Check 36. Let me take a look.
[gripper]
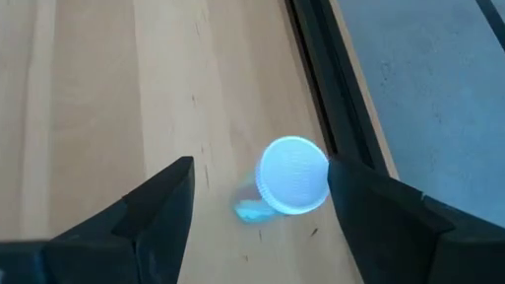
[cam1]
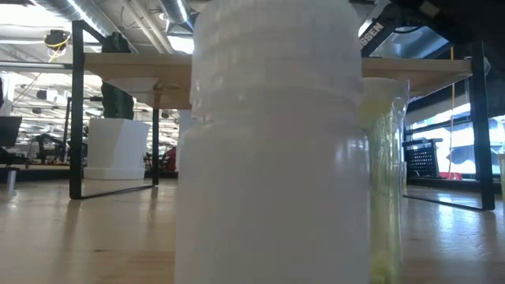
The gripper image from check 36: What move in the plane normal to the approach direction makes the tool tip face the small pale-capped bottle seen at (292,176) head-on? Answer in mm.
8 millimeters to the right, 1 millimeter down.
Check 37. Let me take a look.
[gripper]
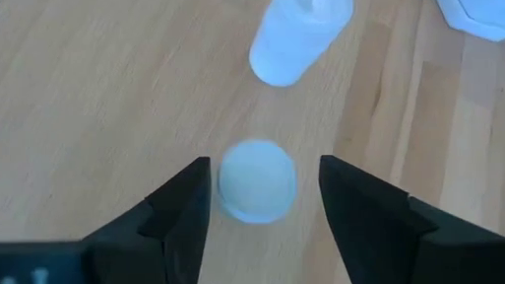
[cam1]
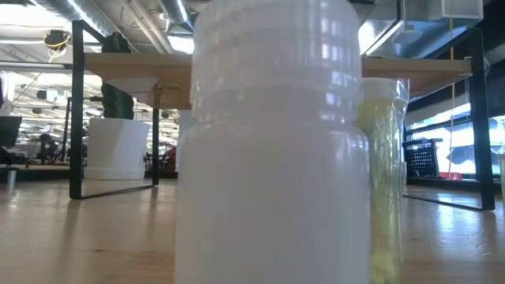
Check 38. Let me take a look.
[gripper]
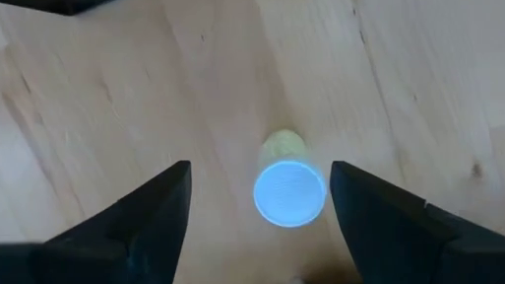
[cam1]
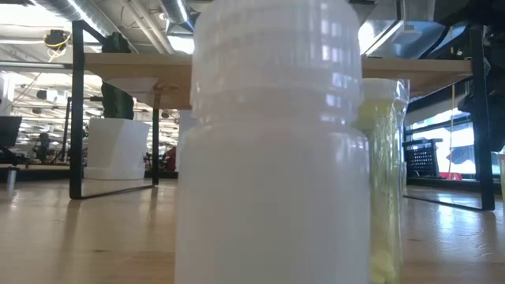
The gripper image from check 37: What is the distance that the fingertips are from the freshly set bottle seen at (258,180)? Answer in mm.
8 millimeters.
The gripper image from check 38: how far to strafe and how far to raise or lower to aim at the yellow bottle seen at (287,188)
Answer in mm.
8 millimeters to the right, 10 millimeters down.
